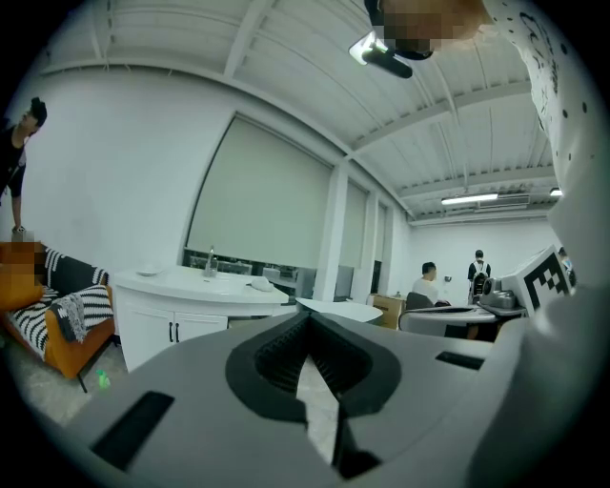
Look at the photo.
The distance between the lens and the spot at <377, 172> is 8.2 ft.
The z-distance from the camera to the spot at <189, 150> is 3.1 ft.
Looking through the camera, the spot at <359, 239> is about 8.4 ft away.
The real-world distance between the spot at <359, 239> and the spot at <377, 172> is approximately 4.6 ft.
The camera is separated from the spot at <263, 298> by 2.7 ft.
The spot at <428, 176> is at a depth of 7.5 ft.
